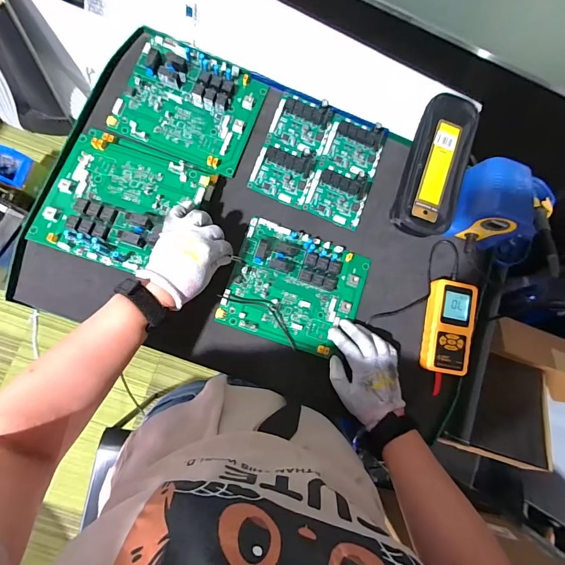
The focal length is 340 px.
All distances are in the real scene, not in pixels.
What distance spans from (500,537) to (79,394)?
3.035 ft

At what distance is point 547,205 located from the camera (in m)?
0.531

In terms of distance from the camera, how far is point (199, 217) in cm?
43.2

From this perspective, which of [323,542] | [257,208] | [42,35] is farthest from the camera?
[42,35]

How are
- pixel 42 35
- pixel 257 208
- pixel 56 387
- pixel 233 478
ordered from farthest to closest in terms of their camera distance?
pixel 42 35 → pixel 257 208 → pixel 56 387 → pixel 233 478

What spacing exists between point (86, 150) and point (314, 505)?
520mm

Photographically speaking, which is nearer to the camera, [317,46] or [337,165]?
[337,165]

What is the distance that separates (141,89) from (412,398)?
63.6cm

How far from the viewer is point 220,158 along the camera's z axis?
523mm

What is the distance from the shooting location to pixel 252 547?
0.193m

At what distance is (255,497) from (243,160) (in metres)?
0.457

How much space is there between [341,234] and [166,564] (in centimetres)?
45.9

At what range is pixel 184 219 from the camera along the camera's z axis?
429 mm

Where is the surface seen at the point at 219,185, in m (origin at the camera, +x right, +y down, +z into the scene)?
(-0.099, -0.152, 0.524)

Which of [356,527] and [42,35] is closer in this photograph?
[356,527]

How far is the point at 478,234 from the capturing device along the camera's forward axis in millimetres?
532

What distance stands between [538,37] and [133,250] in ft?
6.234

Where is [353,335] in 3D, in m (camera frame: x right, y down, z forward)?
(0.104, 0.078, 0.493)

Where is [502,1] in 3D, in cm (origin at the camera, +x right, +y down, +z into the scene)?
(94.2, -120.5, 143.8)

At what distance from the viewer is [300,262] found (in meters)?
0.515

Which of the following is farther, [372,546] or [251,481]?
[251,481]

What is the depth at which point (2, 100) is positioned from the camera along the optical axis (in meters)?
1.158

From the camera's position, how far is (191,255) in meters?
0.400
